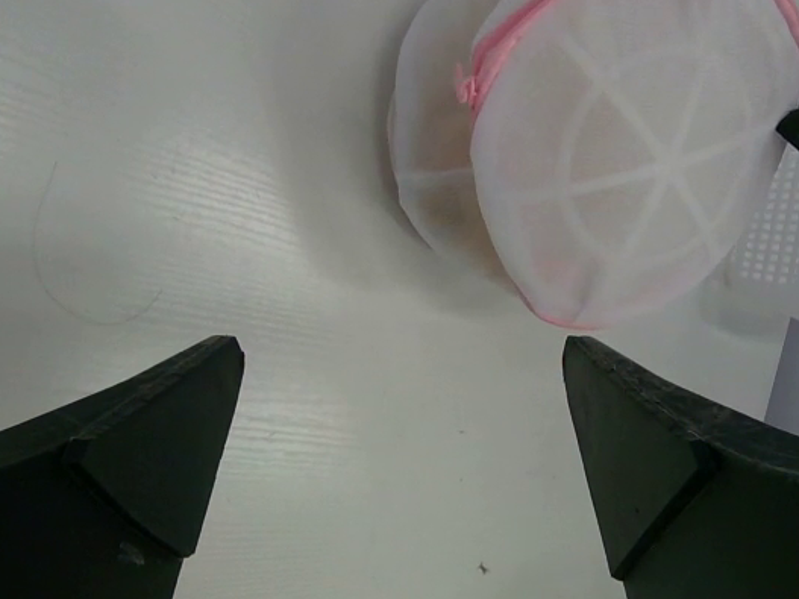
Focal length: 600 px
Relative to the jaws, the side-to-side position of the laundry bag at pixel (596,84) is 3 in to the right.
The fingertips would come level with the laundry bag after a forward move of 4 in.
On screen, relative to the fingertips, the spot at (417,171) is higher.
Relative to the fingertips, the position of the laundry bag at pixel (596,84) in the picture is higher.
